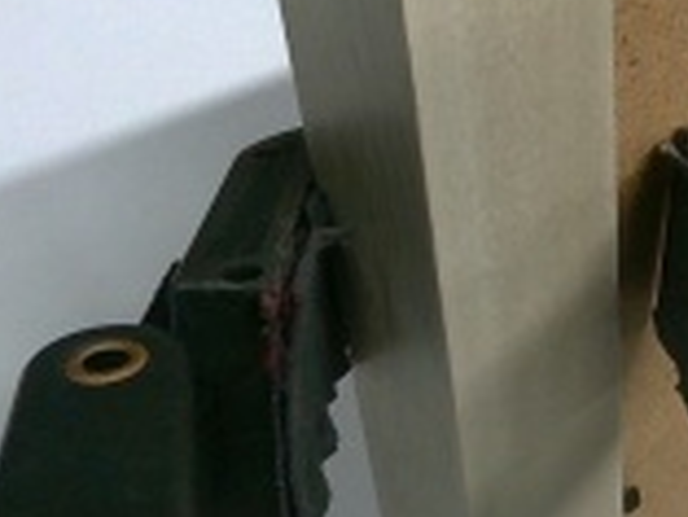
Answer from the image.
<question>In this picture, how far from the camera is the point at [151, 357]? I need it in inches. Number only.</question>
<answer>2.8</answer>
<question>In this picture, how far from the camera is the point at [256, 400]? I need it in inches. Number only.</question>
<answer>3.0</answer>
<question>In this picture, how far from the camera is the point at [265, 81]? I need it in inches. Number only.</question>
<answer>10.5</answer>
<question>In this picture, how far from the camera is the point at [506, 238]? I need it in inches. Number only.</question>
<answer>3.1</answer>
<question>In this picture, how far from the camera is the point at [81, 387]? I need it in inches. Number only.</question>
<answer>2.7</answer>
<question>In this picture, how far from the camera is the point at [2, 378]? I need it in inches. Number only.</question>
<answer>8.1</answer>
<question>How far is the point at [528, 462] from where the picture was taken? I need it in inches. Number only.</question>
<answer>3.6</answer>
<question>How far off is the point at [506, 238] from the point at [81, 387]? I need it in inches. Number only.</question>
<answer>1.4</answer>
